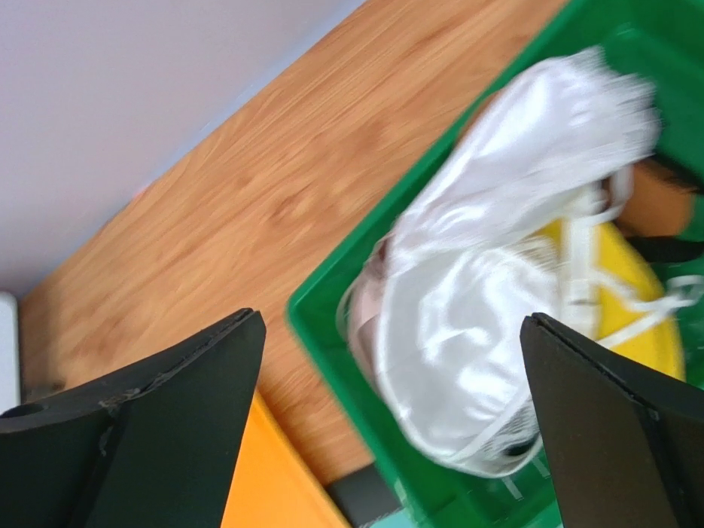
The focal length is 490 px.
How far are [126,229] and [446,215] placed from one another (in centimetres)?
48.7

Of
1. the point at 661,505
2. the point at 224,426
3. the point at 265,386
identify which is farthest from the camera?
the point at 265,386

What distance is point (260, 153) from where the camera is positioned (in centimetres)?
54.3

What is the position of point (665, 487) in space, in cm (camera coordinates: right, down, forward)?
(4.5, 3.2, 6.5)

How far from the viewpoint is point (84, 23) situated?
0.44m

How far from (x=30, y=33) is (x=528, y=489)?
0.55 meters

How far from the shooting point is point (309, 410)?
456mm

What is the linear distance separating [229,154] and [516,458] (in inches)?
17.24

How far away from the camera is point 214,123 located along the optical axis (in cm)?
58.3

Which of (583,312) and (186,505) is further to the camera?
(583,312)

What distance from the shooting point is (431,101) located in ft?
1.45

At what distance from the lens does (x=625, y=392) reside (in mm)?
79

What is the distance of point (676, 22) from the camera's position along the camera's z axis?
313 millimetres

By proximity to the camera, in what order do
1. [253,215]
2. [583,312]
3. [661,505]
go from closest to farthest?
[661,505]
[583,312]
[253,215]

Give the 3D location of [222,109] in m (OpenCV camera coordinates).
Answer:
(-0.147, -0.177, 0.570)

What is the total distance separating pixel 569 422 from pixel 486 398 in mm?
213

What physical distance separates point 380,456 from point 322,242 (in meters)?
0.21

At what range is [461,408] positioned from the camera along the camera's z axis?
0.31 meters

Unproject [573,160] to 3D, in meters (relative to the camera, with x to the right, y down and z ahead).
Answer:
(0.127, -0.059, 0.268)

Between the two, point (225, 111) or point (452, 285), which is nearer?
point (452, 285)

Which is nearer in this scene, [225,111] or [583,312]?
[583,312]

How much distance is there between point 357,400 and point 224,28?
377 mm

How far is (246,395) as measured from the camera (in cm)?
13.9
